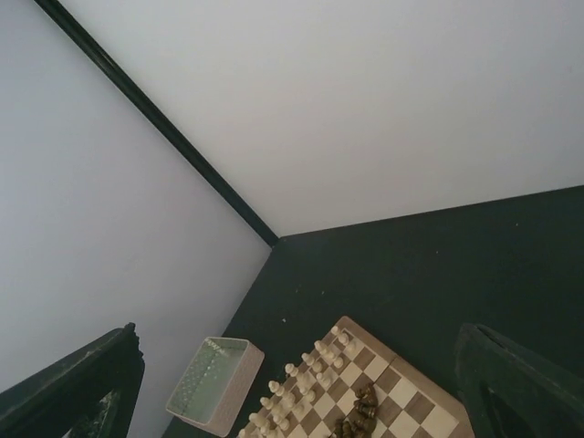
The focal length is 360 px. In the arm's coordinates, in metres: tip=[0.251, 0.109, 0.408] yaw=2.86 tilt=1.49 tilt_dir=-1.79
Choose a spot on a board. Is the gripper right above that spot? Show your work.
Board: pixel (416, 410)
Where the gripper would land: below the image
Offset right in the image ≈ -0.090 m
Offset up in the image ≈ 0.191 m
Image right, in the arm's axes = (cos(yaw), sin(yaw)) = (cos(2.86), sin(2.86)) = (-0.961, 0.278)
Image up, in the arm's axes = (-sin(yaw), cos(yaw)) = (-0.278, -0.961)
Move = offset right × image right + offset up × image up = -0.090 × (-0.961, 0.278) + 0.191 × (-0.278, -0.961) = (0.033, -0.209) m
Target = tip + move = (0.251, 0.109) + (0.033, -0.209) = (0.284, -0.100) m
Distance to move = √(0.033² + (-0.209)²) = 0.212 m
Lined up (within 0.02 m)? 0.212 ≥ 0.02, so no
